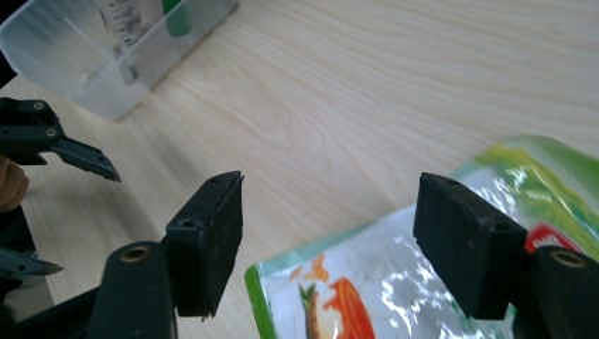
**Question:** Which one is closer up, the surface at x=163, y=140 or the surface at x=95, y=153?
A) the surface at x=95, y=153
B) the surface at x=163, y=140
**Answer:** A) the surface at x=95, y=153

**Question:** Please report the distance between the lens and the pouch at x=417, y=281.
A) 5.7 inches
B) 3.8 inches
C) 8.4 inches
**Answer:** A) 5.7 inches

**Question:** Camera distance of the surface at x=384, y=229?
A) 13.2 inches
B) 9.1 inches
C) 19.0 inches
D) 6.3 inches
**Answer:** D) 6.3 inches

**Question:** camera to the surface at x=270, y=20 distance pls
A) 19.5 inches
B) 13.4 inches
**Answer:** B) 13.4 inches

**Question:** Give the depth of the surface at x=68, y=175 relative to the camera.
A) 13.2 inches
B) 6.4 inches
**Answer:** A) 13.2 inches

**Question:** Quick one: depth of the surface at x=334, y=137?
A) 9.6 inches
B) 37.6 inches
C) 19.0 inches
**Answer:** A) 9.6 inches

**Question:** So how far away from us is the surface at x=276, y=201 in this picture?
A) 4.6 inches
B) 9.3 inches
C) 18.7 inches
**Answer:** B) 9.3 inches

